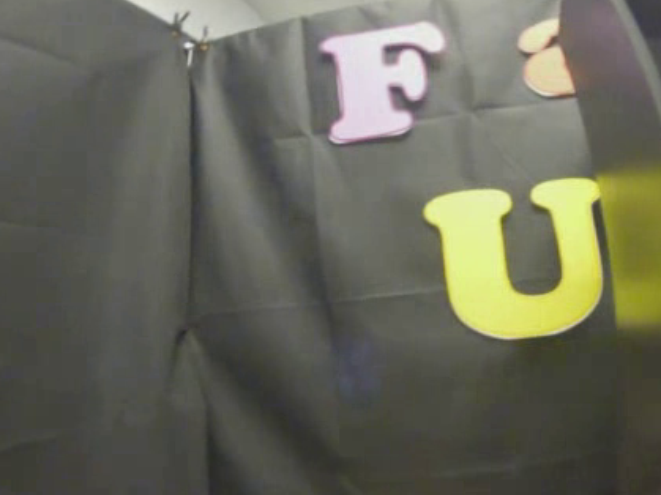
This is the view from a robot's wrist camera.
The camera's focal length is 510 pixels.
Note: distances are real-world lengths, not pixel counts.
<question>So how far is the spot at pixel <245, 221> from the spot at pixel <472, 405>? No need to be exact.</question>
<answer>34 centimeters</answer>
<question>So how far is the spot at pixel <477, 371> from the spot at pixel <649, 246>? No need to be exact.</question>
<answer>25 centimeters</answer>
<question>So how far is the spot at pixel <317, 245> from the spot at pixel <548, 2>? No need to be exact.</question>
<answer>50 centimeters</answer>
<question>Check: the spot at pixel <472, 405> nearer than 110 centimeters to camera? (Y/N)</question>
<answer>Y</answer>
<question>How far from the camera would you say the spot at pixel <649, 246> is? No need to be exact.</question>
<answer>28 centimeters</answer>
